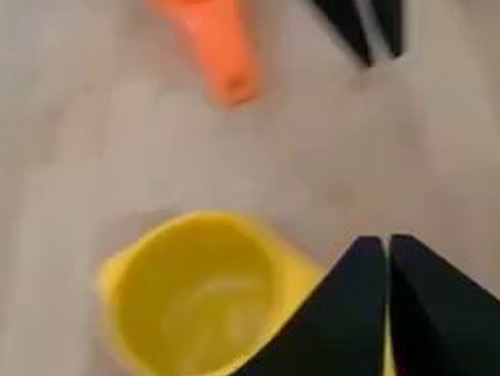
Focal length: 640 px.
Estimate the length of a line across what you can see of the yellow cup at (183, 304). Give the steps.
Actual size ≈ 7.4 cm
Endpoints: (127, 361), (263, 226)
Apparent size = √((263 − 127)² + (361 − 226)²) = 192 px
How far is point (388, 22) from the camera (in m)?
0.236
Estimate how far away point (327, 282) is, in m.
0.086
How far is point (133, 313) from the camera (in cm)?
26.3
